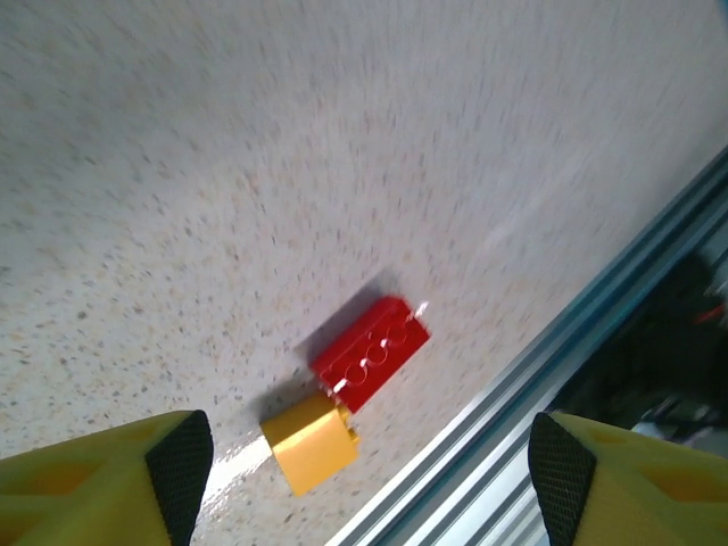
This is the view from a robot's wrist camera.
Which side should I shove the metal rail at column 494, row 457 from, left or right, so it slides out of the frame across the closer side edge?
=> left
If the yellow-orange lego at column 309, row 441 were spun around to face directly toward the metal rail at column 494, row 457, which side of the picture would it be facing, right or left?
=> right
